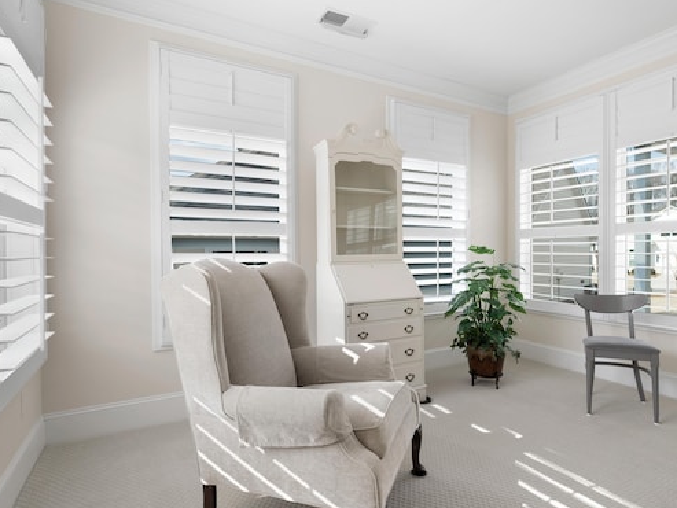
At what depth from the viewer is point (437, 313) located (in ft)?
13.1

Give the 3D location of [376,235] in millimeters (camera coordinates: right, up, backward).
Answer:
(308, 145, -3339)

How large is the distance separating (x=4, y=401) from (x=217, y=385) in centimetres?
84

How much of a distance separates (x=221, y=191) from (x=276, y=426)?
197 cm

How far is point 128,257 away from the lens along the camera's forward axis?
279cm

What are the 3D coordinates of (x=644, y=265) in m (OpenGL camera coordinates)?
(2.44, -0.09, -3.28)

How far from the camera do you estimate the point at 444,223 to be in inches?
158

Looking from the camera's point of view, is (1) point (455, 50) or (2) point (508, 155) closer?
(1) point (455, 50)

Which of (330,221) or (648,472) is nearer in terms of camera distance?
(648,472)

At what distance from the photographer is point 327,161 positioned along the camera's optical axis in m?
3.15

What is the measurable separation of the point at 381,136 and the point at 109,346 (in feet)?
7.80

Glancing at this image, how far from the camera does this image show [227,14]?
3.00 metres

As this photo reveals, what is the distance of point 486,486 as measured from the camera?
199cm

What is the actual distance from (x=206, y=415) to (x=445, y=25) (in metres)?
2.96

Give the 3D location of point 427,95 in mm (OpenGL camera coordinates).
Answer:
(841, 1482, -3955)

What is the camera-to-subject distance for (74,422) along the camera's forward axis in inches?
104

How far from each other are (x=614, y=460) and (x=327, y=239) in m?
2.18

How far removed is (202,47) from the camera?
301 cm

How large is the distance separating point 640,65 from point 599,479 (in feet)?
10.3

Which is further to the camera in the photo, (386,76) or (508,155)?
(508,155)

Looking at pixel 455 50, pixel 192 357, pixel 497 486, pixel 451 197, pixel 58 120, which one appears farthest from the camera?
pixel 451 197

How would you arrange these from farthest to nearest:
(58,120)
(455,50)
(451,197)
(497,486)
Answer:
(451,197)
(455,50)
(58,120)
(497,486)

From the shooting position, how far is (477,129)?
4269 mm
